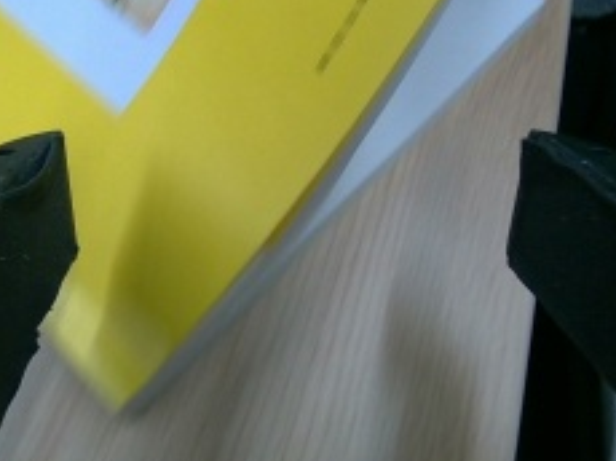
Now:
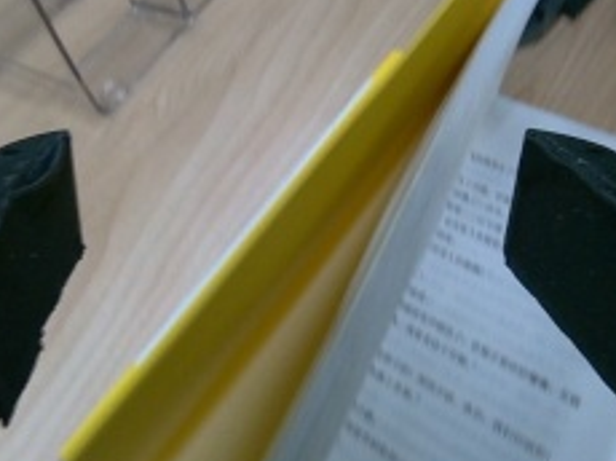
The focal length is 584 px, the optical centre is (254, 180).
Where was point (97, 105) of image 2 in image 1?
out of view
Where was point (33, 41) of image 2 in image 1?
out of view
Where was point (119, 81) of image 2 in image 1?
out of view
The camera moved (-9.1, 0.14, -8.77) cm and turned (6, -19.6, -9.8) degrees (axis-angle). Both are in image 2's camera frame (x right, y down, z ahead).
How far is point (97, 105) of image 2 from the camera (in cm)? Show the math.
Same point in image 1: out of view, so can't triangulate
Depth ≈ 30.7 cm
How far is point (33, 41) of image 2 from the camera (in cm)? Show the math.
Same point in image 1: out of view, so can't triangulate
Depth ≈ 32.4 cm
